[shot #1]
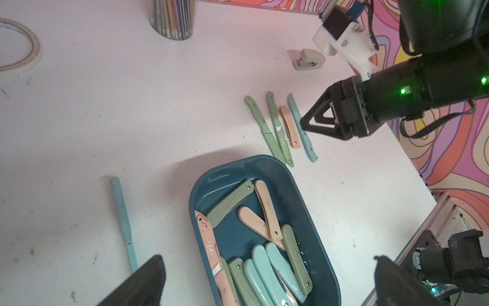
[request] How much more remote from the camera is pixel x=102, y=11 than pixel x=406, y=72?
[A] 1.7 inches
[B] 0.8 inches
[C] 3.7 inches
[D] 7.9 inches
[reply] [D]
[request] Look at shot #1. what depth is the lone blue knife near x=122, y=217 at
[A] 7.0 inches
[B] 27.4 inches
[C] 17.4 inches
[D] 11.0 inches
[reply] [D]
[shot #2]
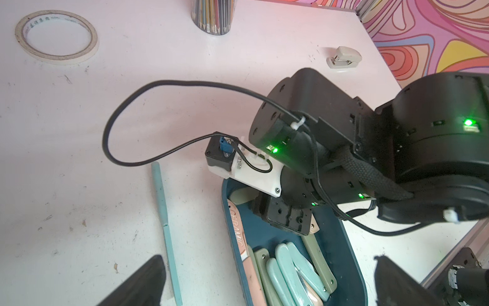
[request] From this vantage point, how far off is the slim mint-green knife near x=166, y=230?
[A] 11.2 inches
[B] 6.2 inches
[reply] [A]
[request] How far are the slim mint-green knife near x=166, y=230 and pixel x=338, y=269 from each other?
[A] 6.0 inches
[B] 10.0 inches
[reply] [B]
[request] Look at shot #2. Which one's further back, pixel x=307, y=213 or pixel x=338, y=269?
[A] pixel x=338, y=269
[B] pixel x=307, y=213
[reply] [A]
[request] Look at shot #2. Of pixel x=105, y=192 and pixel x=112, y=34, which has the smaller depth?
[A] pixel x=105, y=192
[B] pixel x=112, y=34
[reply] [A]
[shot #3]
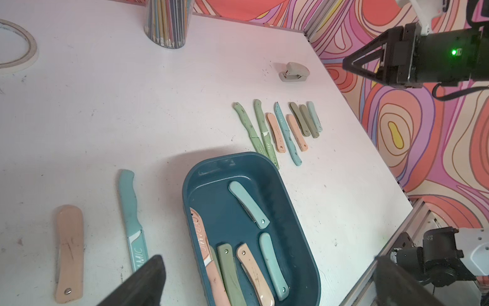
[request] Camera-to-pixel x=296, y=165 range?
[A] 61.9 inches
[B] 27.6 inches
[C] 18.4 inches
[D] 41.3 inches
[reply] [C]
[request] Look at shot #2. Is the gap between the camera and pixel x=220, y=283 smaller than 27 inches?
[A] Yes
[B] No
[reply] [A]
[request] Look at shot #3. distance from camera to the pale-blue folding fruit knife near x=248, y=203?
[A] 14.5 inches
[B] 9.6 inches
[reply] [A]
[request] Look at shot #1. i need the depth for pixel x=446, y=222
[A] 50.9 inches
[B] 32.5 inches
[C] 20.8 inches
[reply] [C]
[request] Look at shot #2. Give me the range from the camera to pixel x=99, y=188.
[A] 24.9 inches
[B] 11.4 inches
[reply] [B]
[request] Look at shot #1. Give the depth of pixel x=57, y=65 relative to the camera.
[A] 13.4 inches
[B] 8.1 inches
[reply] [A]
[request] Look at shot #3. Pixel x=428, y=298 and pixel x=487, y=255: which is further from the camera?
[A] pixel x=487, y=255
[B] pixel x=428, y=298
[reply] [A]
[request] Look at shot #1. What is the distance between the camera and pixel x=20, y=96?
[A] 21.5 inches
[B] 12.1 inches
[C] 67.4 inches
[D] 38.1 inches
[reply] [B]
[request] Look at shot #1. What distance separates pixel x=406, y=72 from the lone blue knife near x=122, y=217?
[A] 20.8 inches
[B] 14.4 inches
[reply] [B]
